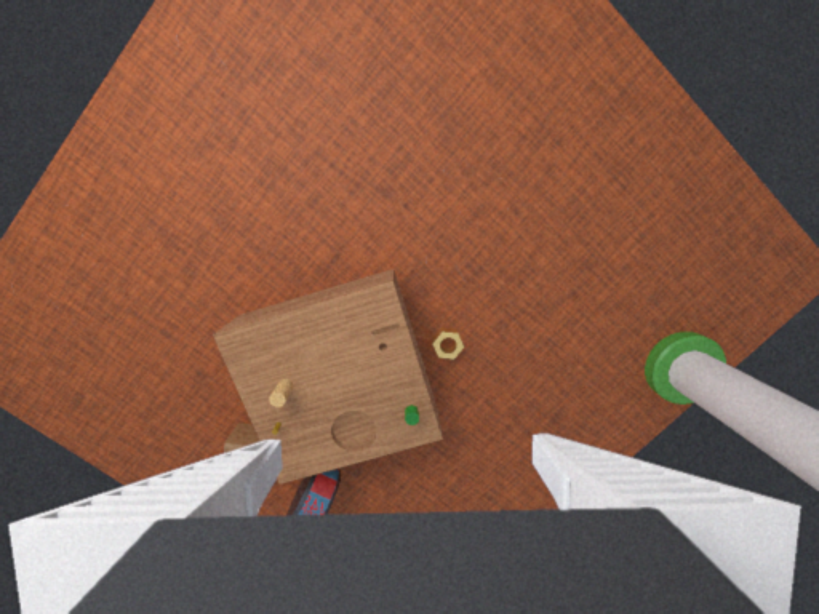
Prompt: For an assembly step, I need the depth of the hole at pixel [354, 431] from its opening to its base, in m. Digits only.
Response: 0.01

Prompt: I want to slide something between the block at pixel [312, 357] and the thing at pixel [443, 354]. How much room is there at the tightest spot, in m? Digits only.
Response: 0.02

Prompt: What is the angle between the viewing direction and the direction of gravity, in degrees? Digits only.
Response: 15

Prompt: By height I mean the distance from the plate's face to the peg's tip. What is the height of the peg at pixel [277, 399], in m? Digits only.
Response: 0.03

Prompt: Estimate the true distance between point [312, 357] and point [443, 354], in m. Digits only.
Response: 0.15

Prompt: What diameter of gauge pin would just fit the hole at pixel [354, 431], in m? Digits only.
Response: 0.05

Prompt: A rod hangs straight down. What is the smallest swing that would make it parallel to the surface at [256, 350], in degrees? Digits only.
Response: 90

